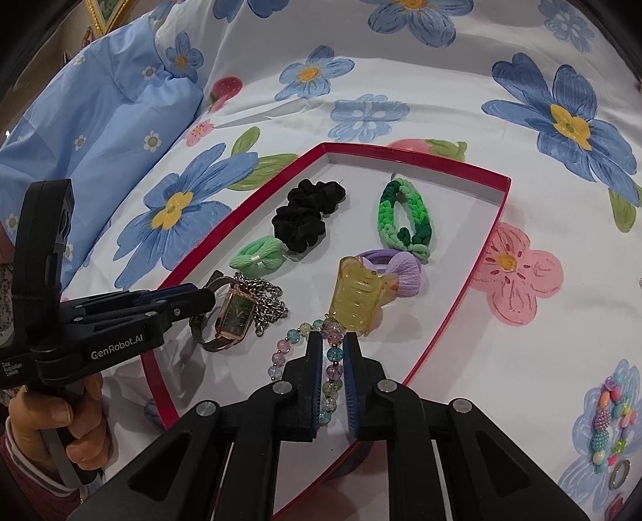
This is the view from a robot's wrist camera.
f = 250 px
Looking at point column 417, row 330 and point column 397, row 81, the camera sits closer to point column 417, row 330.
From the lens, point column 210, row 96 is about 47.6 cm away.
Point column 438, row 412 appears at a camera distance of 6.3 cm.
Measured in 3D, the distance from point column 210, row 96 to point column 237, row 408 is 66.3 cm.
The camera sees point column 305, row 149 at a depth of 30.3 cm.
